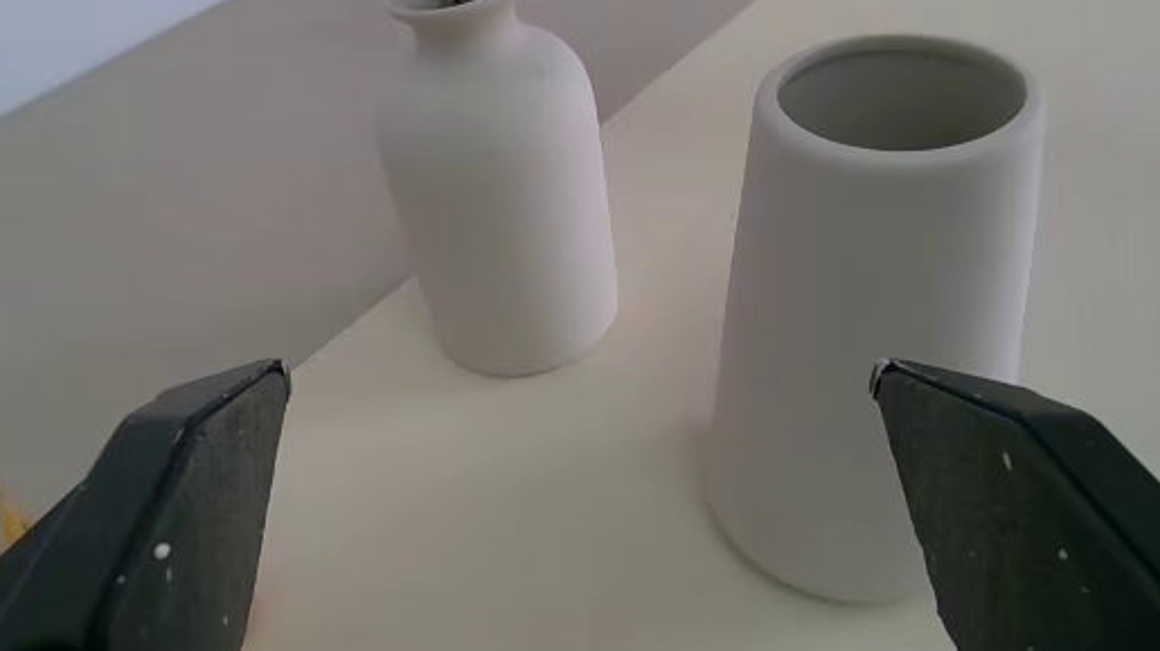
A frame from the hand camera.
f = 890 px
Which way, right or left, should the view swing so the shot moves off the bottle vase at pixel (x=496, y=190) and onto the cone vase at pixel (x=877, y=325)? Right
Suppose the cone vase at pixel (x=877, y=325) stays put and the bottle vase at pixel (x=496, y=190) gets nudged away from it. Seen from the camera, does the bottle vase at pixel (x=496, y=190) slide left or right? Left
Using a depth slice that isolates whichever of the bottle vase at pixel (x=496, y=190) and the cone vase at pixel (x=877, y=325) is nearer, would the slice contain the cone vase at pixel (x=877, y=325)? Yes
